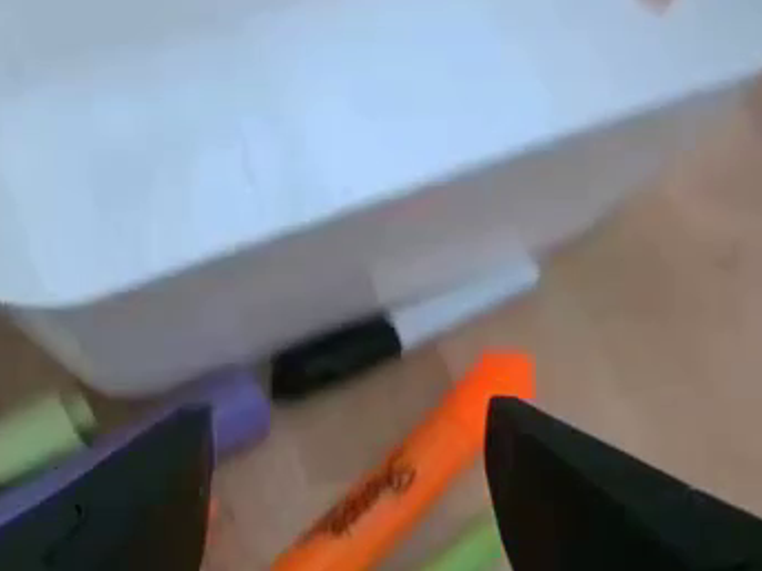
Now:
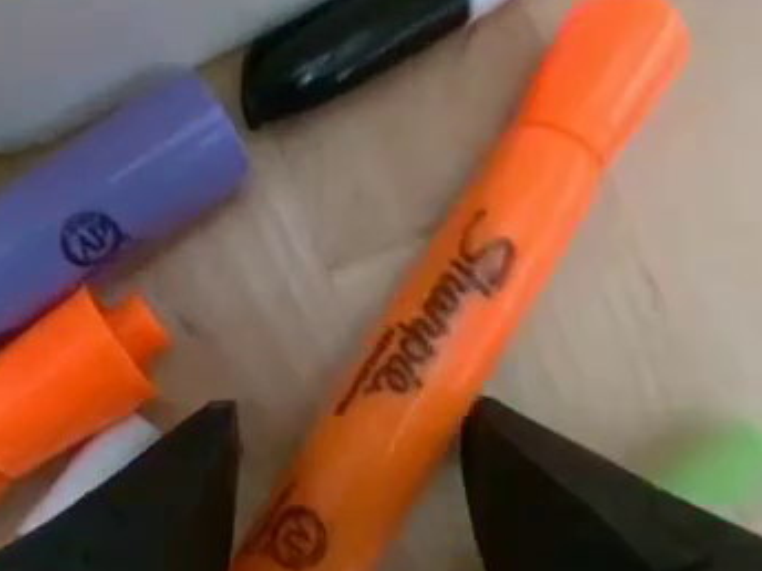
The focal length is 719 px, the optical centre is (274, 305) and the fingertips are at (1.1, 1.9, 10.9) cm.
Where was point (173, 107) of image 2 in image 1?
[234, 386]
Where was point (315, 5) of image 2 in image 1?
[317, 339]
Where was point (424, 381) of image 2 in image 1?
[353, 534]
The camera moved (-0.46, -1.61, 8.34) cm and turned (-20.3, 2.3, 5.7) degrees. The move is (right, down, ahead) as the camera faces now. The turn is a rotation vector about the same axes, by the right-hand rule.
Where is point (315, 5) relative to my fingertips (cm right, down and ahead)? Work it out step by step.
In image 1: (317, 339)
Lens distortion: small
Corrected for the turn = (317, 339) rotated by (20.3, -2.3, -5.7) degrees = (279, 74)
Shift in y = 74 − 5 = 69 px
Pixels from centre = 74 − 305 = -231 px
Depth = (focal length × move down − pixels from centre × move ahead) ÷ shift = (719 × (-1.61) − (-231) × 8.34) ÷ 69 = (-1157.59 − (-1926.54)) ÷ 69 = 768.95 ÷ 69 = 11.1 cm
Right of the camera = (x − centre x) × depth ÷ focal length = (315 − 274) × 11.1 ÷ 719 = 0.6 cm
Down from the camera = (y − centre y) × depth ÷ focal length = (5 − 305) × 11.1 ÷ 719 = -4.6 cm
From the fingertips = (right, down, depth) − fingertips = (0.6, -4.6, 11.1) − (1.1, 1.9, 10.9) = (-0.5, -6.5, 0.2) cm
Between the fingers? no
